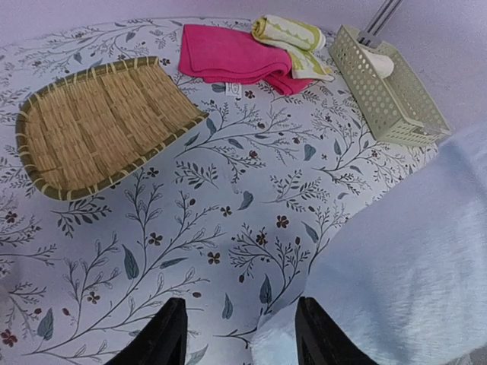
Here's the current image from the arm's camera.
Hey, can you tell whether the pale yellow-green towel near <297, 37> is left or right of the gripper in this picture?

Right.

Which side is the pink towel near <218, 55> on compared to the pale yellow-green towel near <297, 37> in the image, right or left?

Left.

